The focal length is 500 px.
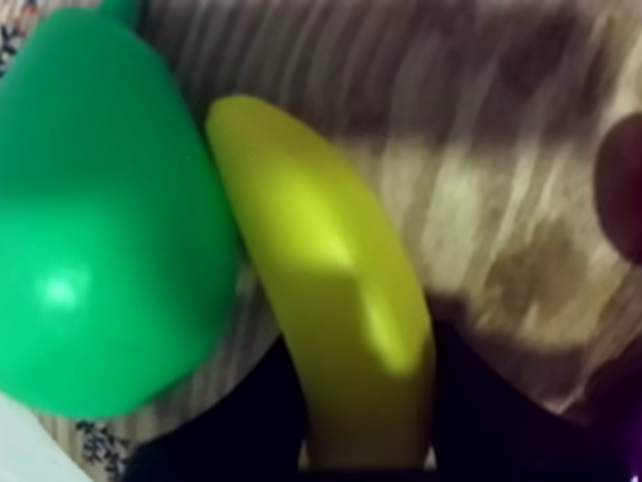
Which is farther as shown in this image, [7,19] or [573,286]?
[573,286]

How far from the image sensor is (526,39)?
0.110 meters

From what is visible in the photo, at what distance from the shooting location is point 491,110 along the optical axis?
11.7 centimetres

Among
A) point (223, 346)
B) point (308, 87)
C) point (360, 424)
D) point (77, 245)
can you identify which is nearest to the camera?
point (77, 245)

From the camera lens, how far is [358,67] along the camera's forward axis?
11.6 centimetres

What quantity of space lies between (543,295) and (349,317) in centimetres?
7.3

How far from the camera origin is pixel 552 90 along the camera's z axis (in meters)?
0.114

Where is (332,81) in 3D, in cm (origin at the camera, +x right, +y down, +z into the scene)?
(0.2, -3.9, 11.8)

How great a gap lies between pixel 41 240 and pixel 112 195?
1.4 centimetres

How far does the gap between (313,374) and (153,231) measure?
0.140ft

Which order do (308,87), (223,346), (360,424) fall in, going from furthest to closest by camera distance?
1. (223,346)
2. (308,87)
3. (360,424)

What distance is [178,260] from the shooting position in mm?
84

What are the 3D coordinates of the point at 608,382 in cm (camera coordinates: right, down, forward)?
(9.4, 4.7, 13.9)

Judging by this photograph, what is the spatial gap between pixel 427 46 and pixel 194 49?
0.058 m

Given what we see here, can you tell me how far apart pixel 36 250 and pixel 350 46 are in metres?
0.084

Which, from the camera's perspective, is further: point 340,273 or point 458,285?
point 458,285

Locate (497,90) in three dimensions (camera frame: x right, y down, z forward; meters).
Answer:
(0.044, -0.038, 0.115)

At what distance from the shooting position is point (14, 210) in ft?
0.222

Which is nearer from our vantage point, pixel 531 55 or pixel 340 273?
pixel 340 273

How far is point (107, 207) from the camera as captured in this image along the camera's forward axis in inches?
2.89

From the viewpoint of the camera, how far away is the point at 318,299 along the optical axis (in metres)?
0.092

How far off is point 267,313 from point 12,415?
127 mm

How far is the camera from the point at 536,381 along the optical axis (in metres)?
0.145
